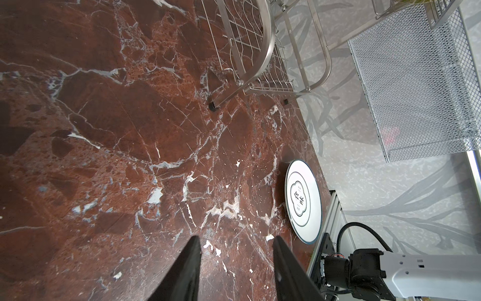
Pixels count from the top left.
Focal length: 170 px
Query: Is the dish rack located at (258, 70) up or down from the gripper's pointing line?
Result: up
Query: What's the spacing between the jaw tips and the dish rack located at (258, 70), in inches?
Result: 7.9
